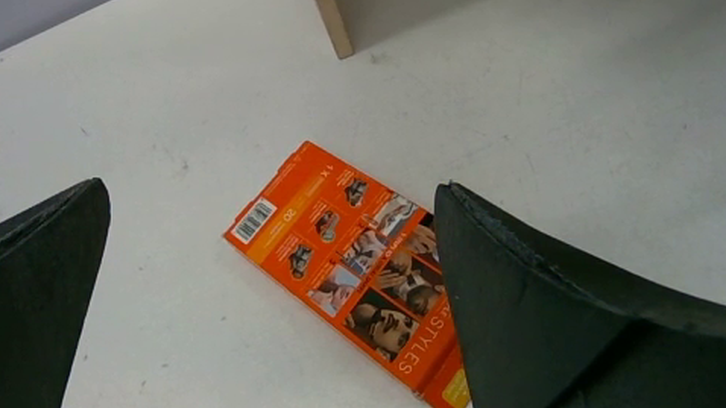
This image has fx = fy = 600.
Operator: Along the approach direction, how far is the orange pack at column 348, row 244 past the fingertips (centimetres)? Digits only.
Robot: 11.1
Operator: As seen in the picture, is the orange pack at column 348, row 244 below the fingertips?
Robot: yes
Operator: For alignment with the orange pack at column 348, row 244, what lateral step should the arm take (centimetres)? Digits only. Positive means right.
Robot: 4.1
